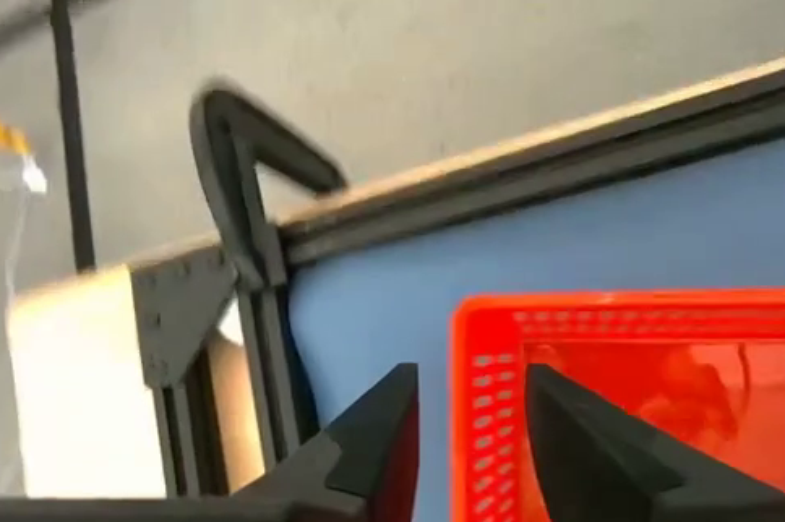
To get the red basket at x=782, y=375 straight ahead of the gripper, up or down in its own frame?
down
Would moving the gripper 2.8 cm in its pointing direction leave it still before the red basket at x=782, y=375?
yes
